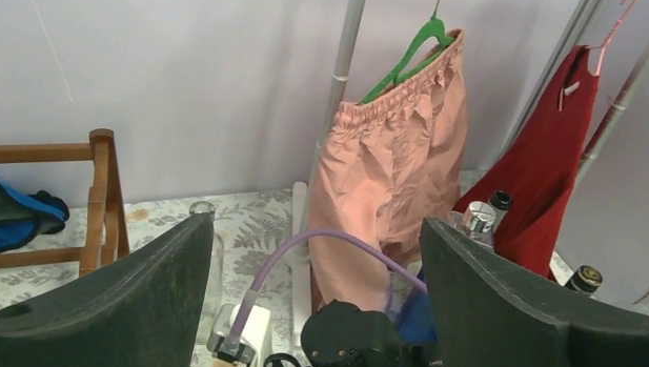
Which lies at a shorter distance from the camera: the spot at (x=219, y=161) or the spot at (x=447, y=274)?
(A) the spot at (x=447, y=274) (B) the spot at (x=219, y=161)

A

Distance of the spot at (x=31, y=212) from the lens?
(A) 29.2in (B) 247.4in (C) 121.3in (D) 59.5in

A

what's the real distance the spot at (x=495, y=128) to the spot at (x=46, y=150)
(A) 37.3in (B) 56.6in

A

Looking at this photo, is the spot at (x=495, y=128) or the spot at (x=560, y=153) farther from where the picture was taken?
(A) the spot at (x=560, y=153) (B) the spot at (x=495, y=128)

B

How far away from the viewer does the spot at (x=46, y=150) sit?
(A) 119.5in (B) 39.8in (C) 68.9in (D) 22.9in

D

